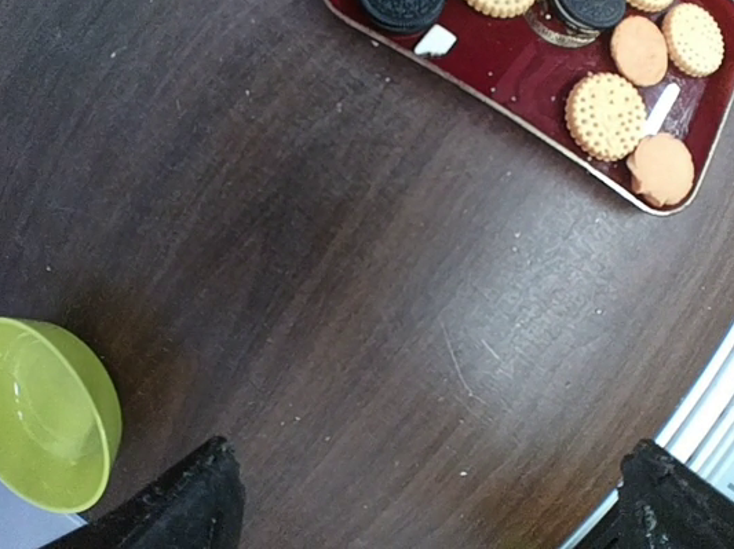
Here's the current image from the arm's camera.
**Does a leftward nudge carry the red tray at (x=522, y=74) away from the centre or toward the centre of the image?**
toward the centre

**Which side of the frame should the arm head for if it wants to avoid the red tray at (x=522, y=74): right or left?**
left

